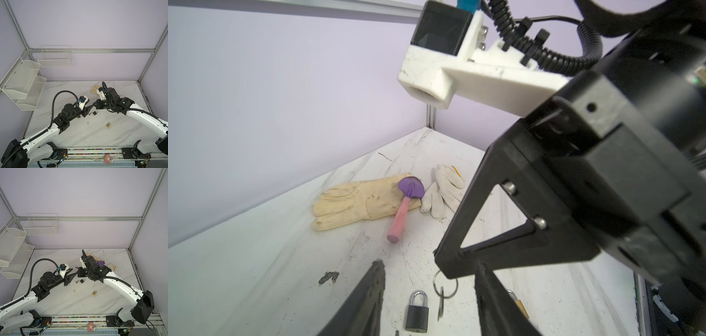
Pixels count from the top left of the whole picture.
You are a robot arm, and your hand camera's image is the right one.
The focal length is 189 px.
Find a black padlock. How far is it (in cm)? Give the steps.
Pixel: (416, 312)
Edge pixels: (407, 310), (428, 312)
Apparent size = sqrt((428 - 407)^2 + (312 - 310)^2) = 21 px
Actual size ≈ 3.3 cm
Distance = focal length * actual size / apparent size = 189 * 3.3 / 21 = 29.7 cm
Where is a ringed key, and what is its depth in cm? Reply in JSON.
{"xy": [441, 304], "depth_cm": 30.8}
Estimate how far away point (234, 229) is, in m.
0.39
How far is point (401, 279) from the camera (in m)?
0.34
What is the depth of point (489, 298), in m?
0.07
